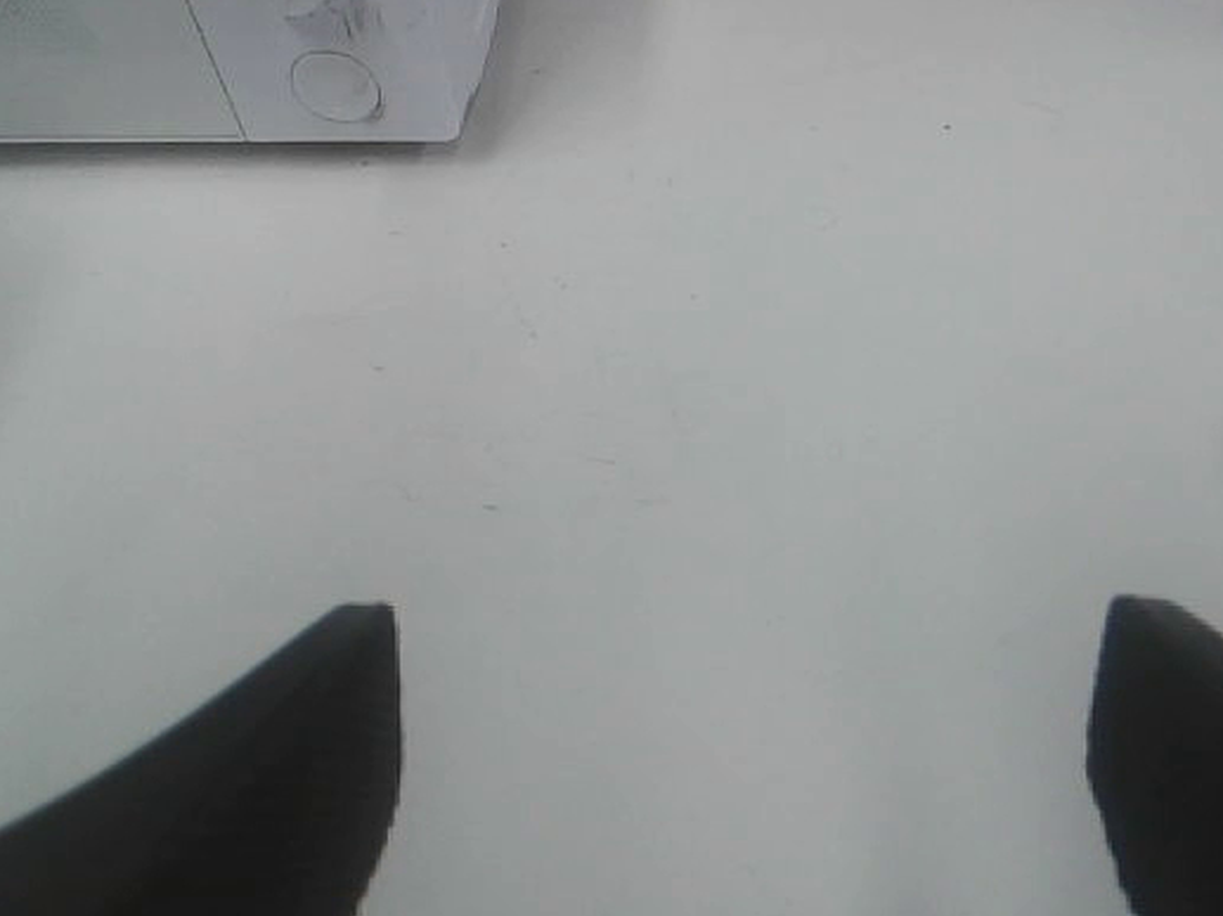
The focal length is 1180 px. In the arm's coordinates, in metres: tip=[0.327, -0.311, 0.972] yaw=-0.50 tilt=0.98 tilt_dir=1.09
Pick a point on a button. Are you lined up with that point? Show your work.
Button: pixel (341, 79)
Spot straight below the gripper: below the picture
Gap right in the picture ≈ -0.166 m
Gap up in the picture ≈ 0.343 m
Picture right, in the arm's axes = (cos(yaw), sin(yaw)) = (cos(-0.50), sin(-0.50)) = (0.878, -0.479)
Picture up, in the arm's axes = (-sin(yaw), cos(yaw)) = (0.479, 0.878)
Move = gap right * picture right + gap up * picture up = -0.166 * (0.878, -0.479) + 0.343 * (0.479, 0.878) = (0.019, 0.381) m
Target = tip + move = (0.327, -0.311) + (0.019, 0.381) = (0.346, 0.070) m
Distance to move = sqrt(0.019^2 + 0.381^2) = 0.381 m
Lined up (within 0.02 m)? 0.381 >= 0.02, so no
